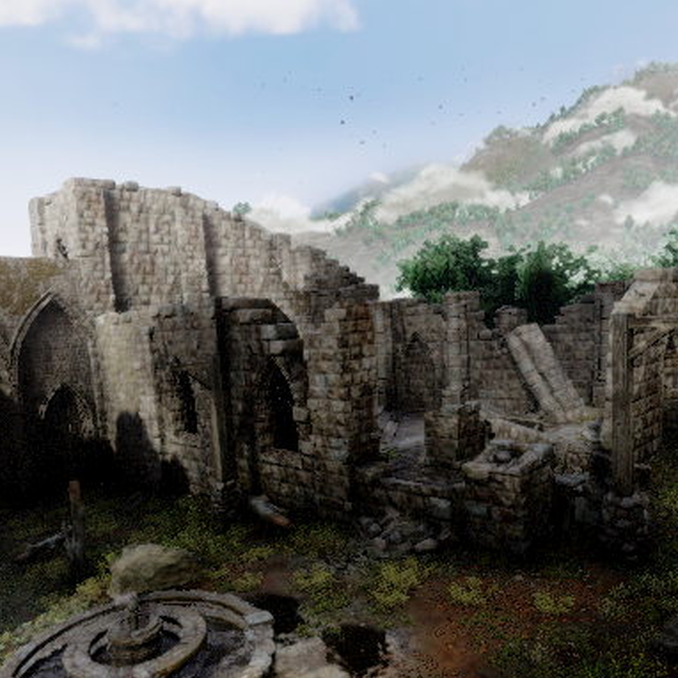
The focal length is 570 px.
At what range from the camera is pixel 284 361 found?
16.3m

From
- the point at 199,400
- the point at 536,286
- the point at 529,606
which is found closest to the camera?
the point at 529,606

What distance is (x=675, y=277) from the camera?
62.7 ft

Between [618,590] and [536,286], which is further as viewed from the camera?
[536,286]

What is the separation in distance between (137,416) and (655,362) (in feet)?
62.2

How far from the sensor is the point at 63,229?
87.3 feet

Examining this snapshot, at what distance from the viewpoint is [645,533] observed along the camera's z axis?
11201mm

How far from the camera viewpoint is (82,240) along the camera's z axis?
977 inches

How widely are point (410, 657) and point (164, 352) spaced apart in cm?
1557

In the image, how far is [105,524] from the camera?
53.8ft

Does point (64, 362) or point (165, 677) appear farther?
point (64, 362)

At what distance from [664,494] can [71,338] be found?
22.6 meters

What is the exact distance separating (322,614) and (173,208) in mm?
23307

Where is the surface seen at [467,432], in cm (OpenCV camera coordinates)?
(410, 307, 1833)

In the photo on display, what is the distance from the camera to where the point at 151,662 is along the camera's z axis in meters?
7.38

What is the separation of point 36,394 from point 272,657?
19.3 meters

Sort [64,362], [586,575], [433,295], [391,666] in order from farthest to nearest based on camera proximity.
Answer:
[433,295], [64,362], [586,575], [391,666]

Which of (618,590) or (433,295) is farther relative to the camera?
(433,295)

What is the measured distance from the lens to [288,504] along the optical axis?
16687 mm

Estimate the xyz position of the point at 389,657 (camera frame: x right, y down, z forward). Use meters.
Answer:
(0.76, 4.85, 8.21)

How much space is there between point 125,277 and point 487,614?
22582mm

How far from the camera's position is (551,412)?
2501 cm

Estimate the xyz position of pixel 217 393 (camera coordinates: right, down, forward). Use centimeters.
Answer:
(-344, 156, 1569)
